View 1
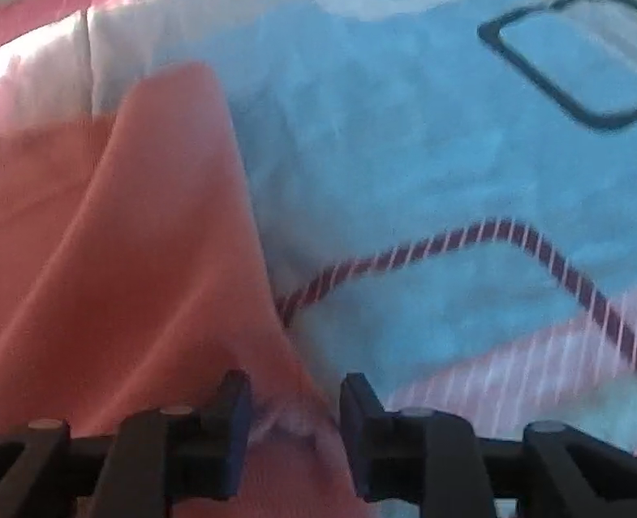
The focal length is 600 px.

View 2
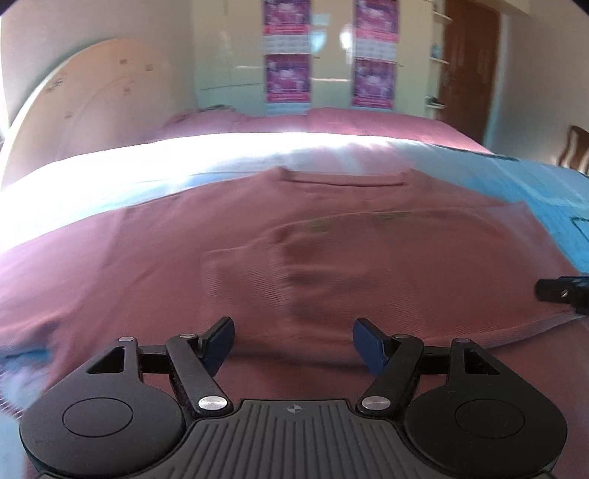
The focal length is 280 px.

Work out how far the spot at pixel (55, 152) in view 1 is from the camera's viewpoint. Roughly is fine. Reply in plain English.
The depth is 30 centimeters.

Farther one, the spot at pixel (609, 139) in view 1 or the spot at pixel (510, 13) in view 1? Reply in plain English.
That's the spot at pixel (510, 13) in view 1.

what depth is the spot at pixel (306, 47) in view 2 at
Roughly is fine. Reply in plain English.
194 centimeters or so.

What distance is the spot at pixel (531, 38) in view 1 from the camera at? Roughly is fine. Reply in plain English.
Approximately 28 centimeters.

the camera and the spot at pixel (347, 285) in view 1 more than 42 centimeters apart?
No.

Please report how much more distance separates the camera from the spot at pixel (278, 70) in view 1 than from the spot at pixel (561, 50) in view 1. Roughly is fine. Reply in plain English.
About 4 centimeters further away.

